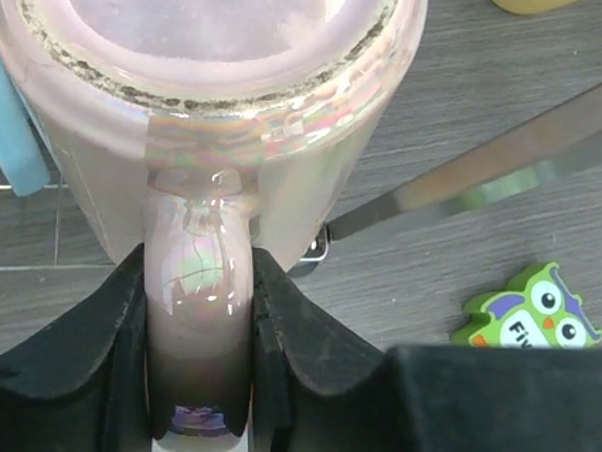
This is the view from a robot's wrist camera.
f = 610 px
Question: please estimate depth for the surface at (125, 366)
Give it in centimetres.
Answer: The camera is 9.2 centimetres from the surface at (125, 366).

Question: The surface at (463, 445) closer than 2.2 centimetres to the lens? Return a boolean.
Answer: false

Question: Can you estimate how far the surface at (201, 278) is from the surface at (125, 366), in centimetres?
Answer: That's roughly 2.1 centimetres.

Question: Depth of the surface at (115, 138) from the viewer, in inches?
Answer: Its depth is about 3.9 inches.

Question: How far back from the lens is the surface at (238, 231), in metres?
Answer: I'd estimate 0.112 metres.

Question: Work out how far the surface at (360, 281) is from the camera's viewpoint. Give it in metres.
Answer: 0.342 metres from the camera.

